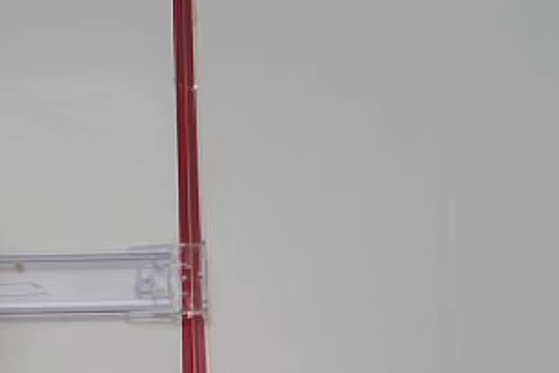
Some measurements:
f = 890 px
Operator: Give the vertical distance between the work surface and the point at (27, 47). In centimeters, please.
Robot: 0.0
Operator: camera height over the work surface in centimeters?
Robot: 33.8
